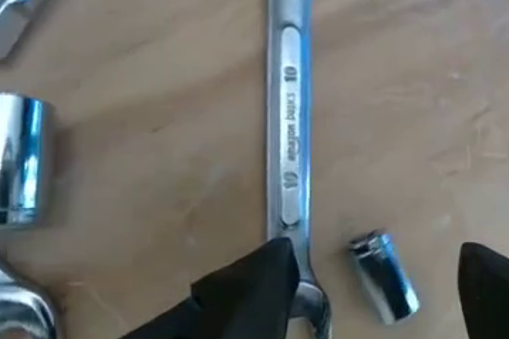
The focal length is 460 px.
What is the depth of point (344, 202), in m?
0.11
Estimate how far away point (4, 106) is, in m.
0.09
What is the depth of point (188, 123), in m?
0.10
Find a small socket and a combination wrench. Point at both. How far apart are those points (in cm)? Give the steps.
Small socket: pixel (384, 275), depth ≈ 10.3 cm
Combination wrench: pixel (285, 110), depth ≈ 10.3 cm
Difference across the image ≈ 4.3 cm
Depth difference = 10.3 − 10.3 = 0.0 cm
Total distance = √(difference across the image² + depth difference²) = √(4.3² + 0.0²) = 4.3 cm
